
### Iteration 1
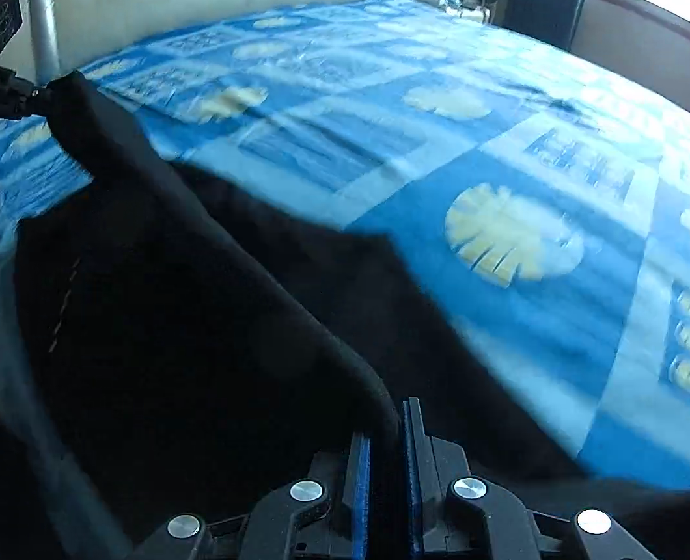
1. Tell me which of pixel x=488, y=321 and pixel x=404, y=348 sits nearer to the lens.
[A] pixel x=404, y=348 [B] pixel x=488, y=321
A
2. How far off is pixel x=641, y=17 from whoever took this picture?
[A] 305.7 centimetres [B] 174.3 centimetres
B

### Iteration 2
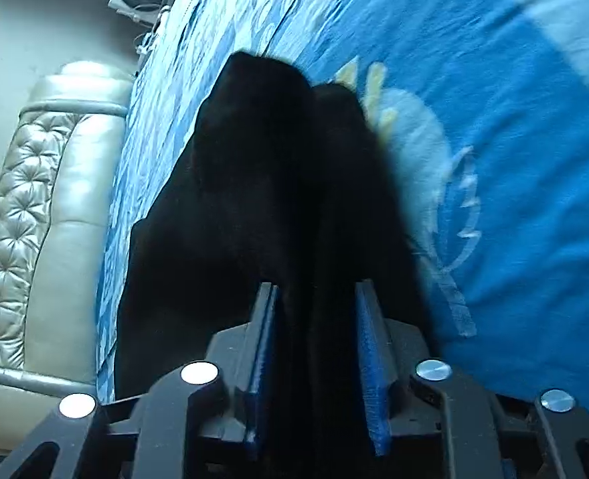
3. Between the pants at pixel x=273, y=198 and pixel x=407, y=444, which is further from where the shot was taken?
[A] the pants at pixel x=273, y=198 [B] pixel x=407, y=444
A
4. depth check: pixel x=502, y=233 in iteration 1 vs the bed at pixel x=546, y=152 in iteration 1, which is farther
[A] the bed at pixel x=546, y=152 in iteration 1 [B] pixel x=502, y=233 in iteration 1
A
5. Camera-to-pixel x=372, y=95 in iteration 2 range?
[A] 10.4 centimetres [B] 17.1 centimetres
B
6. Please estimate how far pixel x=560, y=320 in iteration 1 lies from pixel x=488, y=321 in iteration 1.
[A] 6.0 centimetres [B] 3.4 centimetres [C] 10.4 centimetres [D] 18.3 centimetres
A
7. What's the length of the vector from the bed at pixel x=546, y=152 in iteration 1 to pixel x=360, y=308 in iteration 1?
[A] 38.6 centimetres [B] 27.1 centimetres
A
